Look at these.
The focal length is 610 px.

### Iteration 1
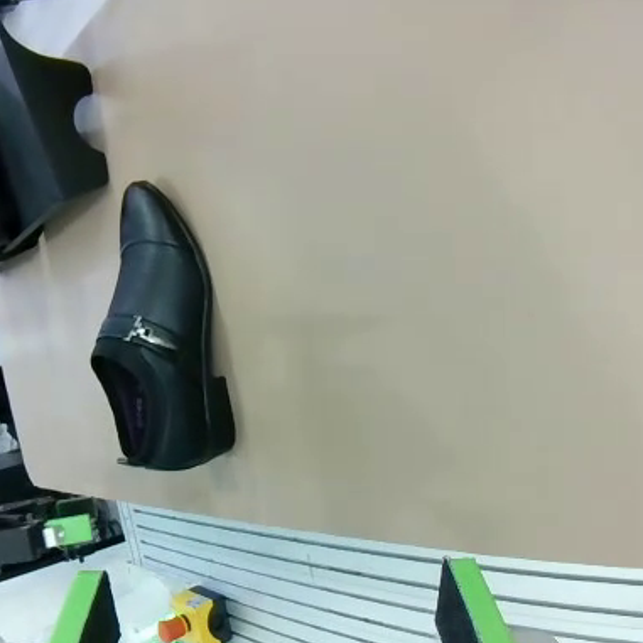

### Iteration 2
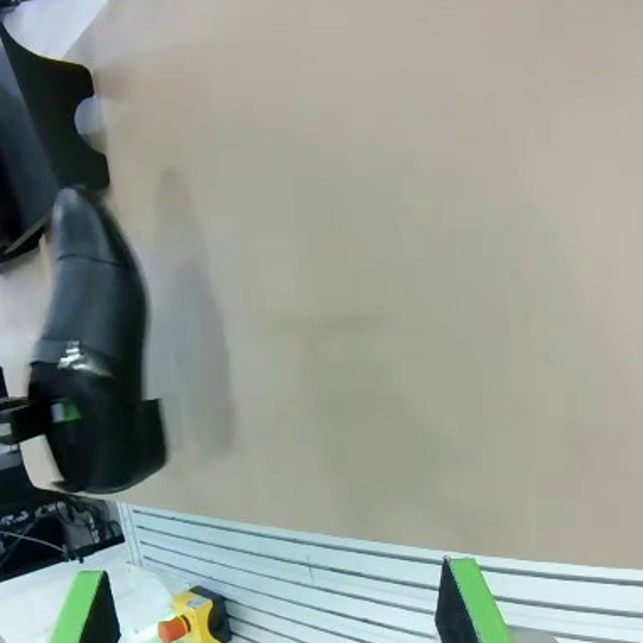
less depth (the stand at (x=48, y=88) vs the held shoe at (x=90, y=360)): the held shoe
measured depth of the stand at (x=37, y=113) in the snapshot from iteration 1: 59 cm
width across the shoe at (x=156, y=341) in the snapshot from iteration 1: 10 cm
